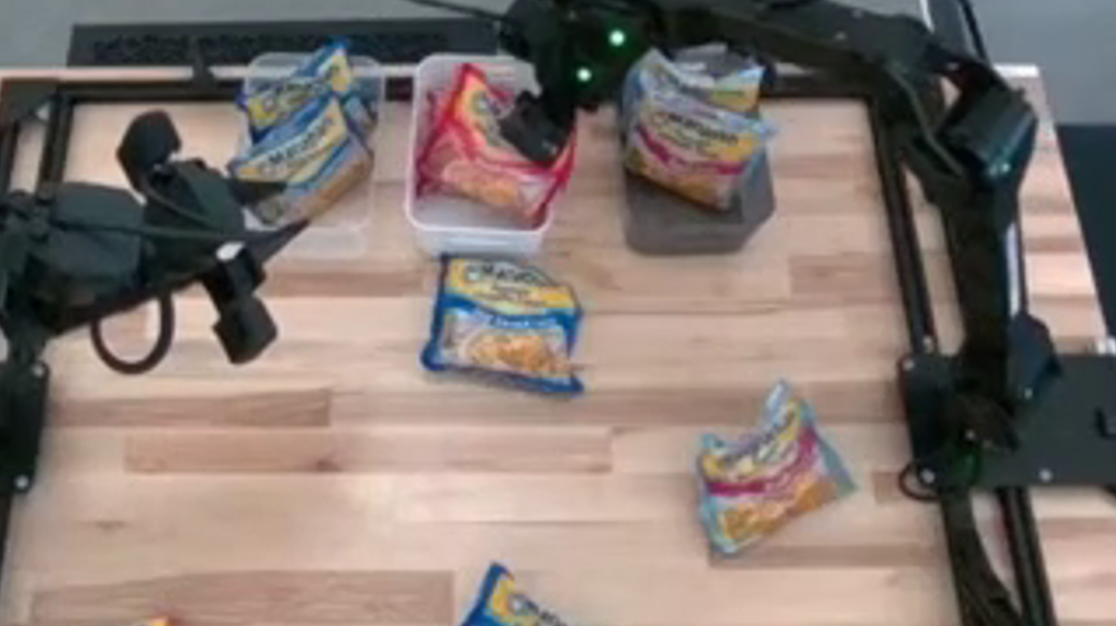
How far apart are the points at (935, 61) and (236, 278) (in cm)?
50.4
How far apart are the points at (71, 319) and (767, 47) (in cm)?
51.3
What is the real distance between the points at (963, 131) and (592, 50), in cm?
30.6
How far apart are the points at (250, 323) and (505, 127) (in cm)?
31.0
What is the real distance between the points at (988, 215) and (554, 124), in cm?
35.8
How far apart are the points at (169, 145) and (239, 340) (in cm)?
14.5
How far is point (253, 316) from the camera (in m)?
0.757
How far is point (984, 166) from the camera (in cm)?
72.9
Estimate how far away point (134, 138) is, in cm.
77.7
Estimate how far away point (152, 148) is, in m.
0.771
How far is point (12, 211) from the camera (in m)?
0.706
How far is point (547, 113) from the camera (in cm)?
96.8
